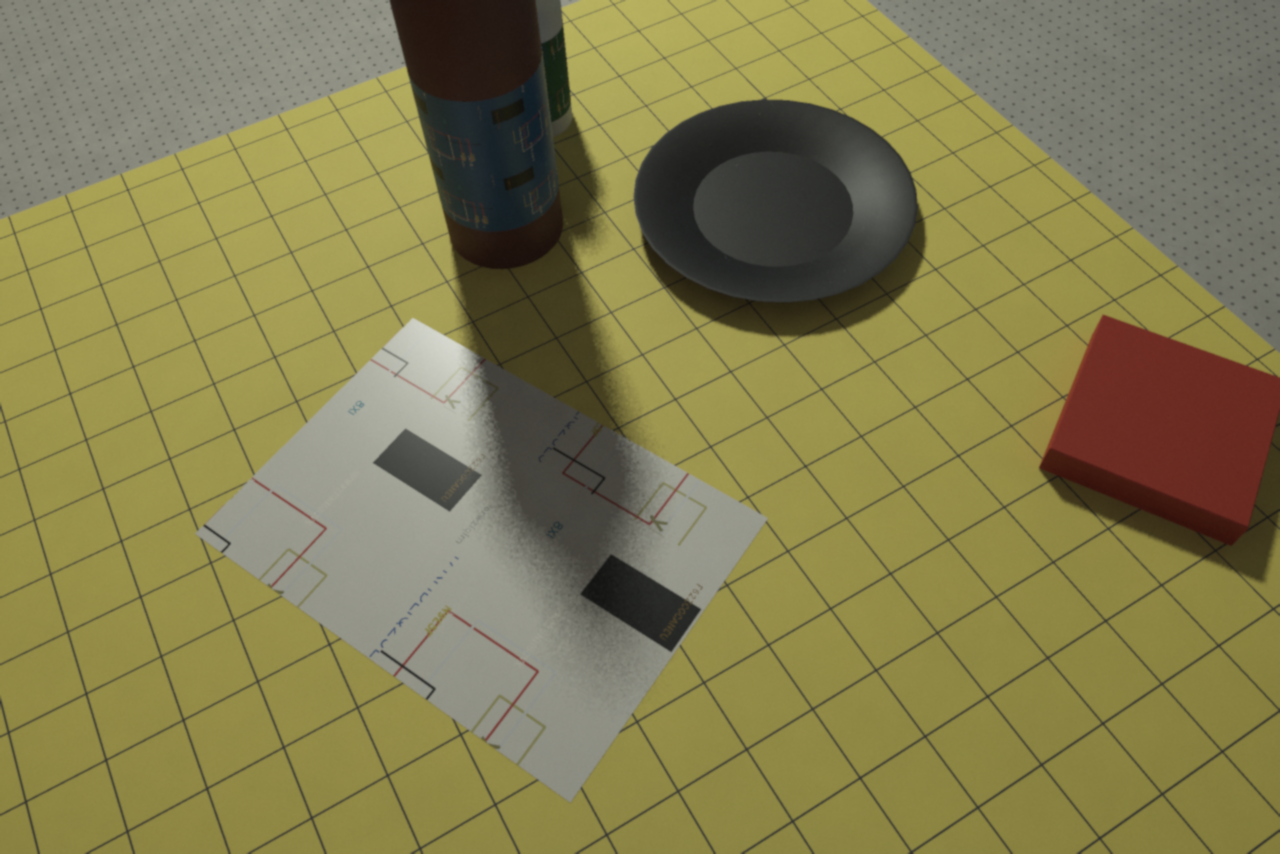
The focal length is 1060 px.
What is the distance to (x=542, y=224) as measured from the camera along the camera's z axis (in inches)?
30.44

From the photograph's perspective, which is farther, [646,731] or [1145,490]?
[1145,490]

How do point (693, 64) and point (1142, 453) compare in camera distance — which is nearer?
point (1142, 453)

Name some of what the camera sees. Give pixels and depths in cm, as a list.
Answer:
- plate (775, 200): 81.7 cm
- box (1167, 429): 66.9 cm

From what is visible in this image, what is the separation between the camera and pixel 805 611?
635 millimetres

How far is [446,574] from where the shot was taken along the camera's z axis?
0.655m

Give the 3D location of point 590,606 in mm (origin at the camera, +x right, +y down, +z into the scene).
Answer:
(-30, 108, 641)

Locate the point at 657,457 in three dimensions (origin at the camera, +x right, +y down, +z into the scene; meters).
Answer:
(0.011, 0.020, 0.697)

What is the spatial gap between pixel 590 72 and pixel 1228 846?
2.376 ft

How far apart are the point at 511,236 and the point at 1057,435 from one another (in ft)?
1.294

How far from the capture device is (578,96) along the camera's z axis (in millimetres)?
896

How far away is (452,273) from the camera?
79.1cm

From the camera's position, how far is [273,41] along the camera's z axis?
208.6 cm

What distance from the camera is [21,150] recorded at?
76.11 inches

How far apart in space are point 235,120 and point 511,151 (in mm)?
1473

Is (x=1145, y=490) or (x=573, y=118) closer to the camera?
(x=1145, y=490)

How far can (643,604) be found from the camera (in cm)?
64.0

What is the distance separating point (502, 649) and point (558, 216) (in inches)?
13.10
